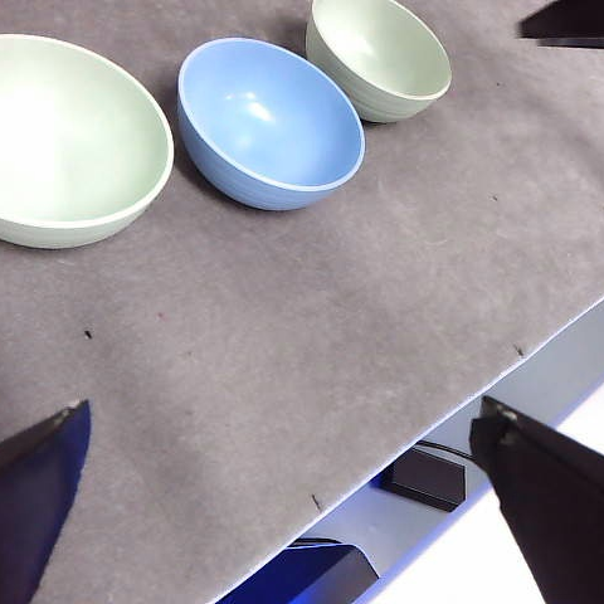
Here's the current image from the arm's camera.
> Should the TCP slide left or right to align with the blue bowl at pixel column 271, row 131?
Left.
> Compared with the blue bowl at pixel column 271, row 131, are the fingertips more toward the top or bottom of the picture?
Bottom.
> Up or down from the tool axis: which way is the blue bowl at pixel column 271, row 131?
Up.
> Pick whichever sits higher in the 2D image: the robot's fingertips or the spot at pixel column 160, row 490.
The robot's fingertips.
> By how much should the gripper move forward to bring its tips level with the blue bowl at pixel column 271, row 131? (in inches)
Roughly 13.8 in.
